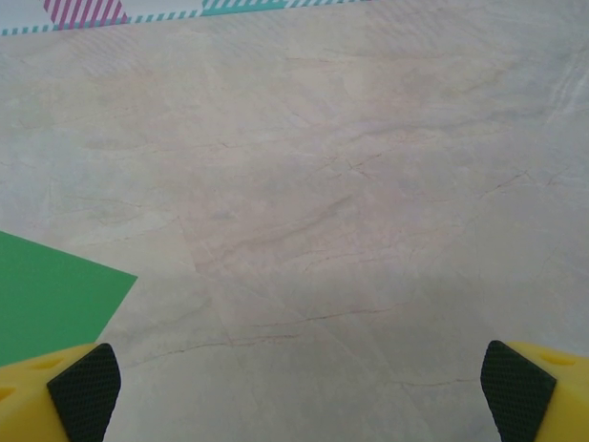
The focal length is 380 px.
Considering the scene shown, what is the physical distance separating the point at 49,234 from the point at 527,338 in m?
0.257

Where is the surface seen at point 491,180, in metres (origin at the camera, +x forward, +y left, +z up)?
(0.211, -0.111, 0.023)

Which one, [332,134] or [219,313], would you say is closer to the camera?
[219,313]

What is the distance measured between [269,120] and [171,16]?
21.1 centimetres

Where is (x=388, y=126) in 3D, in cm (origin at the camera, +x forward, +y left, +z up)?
(24.6, -6.2, 6.2)

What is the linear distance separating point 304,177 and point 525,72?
0.183 meters

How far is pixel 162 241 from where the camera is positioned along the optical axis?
20.9cm

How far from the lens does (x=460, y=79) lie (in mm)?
269

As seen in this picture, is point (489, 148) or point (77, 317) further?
point (489, 148)

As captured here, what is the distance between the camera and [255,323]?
0.575ft

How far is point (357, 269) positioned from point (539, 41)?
0.249 meters

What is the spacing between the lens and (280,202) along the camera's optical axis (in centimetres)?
21.7

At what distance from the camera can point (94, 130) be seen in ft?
0.909

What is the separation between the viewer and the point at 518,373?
79 millimetres

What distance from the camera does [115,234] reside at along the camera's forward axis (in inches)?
8.50

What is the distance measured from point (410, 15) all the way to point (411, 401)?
31.8 centimetres

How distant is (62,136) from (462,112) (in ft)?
0.936

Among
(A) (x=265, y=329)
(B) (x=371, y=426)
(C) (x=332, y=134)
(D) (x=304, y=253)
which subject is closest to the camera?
(B) (x=371, y=426)

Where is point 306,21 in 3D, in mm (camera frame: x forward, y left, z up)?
(342, -11, 183)

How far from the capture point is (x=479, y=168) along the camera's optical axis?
217 millimetres

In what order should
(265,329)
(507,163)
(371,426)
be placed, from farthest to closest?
(507,163)
(265,329)
(371,426)

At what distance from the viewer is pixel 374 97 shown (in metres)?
0.266
